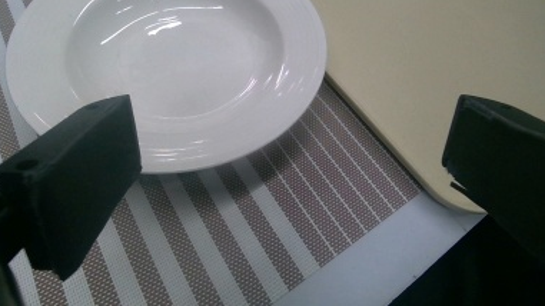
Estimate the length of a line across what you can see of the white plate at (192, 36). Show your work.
Actual span ≈ 20.4 cm
Edge pixels: (7, 67), (323, 67)
Span in the image = 323 − 7 = 316 px
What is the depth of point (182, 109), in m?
0.22
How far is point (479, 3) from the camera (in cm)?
31.6
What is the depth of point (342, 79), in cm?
25.0
